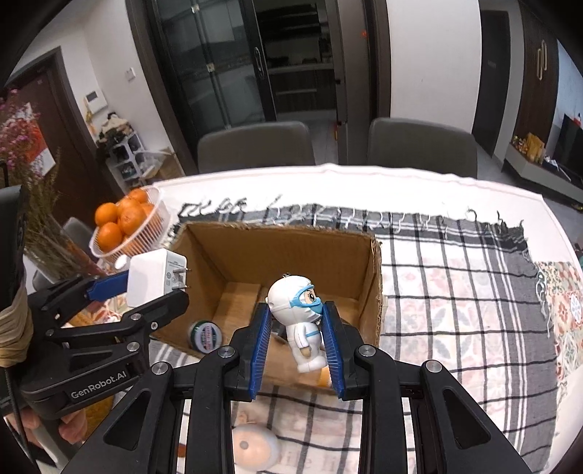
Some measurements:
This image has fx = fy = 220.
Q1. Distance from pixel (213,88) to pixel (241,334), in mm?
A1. 1643 mm

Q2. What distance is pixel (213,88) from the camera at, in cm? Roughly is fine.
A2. 115 cm

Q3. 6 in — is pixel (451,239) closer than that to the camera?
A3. Nope

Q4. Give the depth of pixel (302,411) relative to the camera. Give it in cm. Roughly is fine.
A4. 24 cm

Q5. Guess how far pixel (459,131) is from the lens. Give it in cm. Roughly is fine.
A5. 47 cm

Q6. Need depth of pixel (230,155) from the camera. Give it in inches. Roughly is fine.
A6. 24 in

